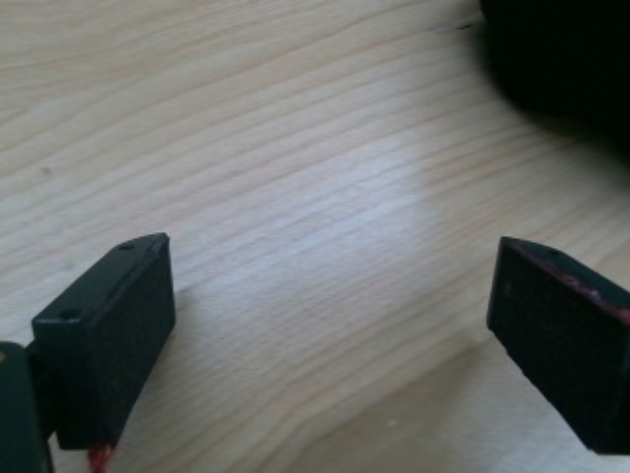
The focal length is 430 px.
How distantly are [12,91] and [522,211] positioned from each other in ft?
0.523

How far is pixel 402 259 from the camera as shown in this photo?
0.383ft

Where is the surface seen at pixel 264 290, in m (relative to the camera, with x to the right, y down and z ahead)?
(-0.013, 0.014, 0.107)

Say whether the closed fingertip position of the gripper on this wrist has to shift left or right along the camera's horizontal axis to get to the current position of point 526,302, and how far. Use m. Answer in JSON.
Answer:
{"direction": "right", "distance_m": 0.036}

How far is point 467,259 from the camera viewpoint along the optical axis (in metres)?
0.119

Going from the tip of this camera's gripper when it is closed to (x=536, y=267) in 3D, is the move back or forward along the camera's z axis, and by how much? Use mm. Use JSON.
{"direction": "back", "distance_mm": 35}

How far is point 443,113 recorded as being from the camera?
0.472ft

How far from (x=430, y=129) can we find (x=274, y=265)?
0.070 metres

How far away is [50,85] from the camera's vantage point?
0.128 meters

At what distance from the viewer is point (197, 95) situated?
0.134 m

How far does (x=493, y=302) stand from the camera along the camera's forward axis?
9.1cm

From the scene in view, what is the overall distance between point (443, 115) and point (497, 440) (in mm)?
98

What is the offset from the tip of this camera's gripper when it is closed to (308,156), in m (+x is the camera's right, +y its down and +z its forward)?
(-0.006, -0.030, 0.016)

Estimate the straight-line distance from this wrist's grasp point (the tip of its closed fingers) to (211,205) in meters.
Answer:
0.035

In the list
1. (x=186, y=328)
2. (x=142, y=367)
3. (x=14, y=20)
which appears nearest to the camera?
(x=142, y=367)

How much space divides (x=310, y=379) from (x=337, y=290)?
0.077 ft

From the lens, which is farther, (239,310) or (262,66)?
(262,66)

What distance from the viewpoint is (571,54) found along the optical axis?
0.438ft

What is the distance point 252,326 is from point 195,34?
4.17 inches

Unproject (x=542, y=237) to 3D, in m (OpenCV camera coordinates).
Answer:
(0.066, 0.000, 0.126)

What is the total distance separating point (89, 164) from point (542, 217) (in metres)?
0.133

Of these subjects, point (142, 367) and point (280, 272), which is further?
point (280, 272)

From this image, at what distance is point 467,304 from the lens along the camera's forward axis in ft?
0.371

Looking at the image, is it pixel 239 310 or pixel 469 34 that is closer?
pixel 239 310

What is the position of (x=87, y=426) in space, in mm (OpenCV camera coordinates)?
(-33, 28, 59)

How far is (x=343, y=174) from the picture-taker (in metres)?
0.127

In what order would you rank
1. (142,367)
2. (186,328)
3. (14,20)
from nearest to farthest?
(142,367)
(186,328)
(14,20)
